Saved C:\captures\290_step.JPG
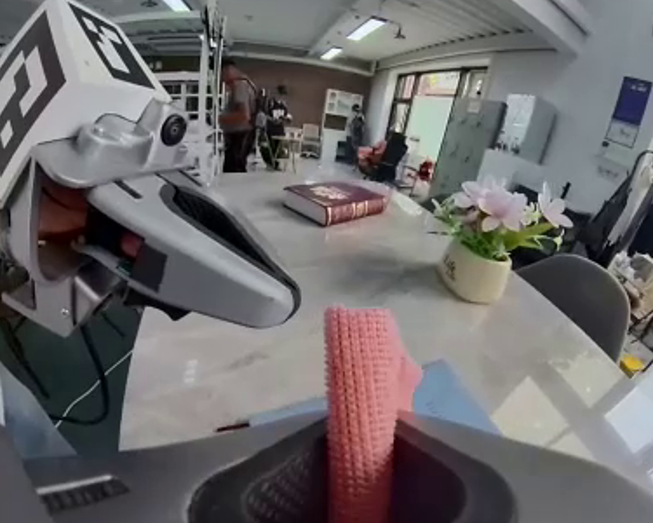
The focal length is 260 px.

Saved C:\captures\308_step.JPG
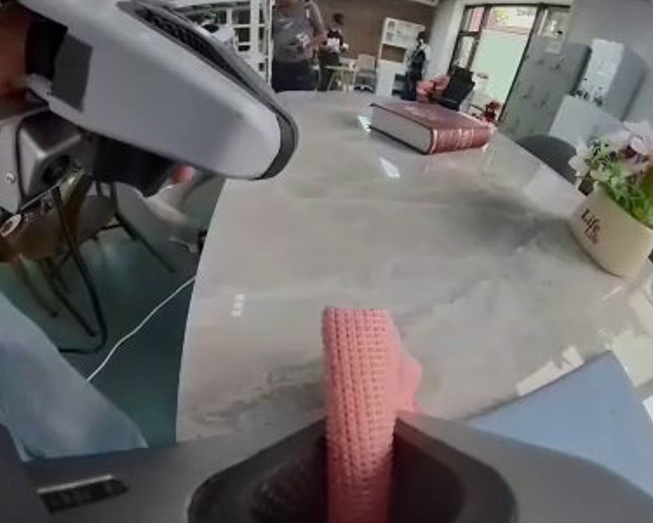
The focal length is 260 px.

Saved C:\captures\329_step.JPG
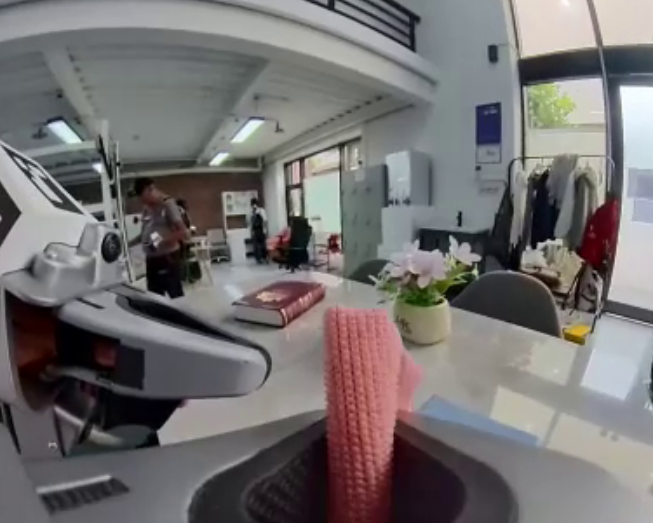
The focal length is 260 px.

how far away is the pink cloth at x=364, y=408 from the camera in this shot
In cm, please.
7.0 cm
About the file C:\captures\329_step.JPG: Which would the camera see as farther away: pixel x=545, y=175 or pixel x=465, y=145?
Pixel x=465, y=145
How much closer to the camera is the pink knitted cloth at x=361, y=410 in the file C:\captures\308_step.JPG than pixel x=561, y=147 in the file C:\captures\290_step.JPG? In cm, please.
197.4 cm
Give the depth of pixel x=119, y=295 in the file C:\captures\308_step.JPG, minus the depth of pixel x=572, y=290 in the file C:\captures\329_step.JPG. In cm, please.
-73.1 cm
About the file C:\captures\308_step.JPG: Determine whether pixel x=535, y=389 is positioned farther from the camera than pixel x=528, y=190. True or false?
False
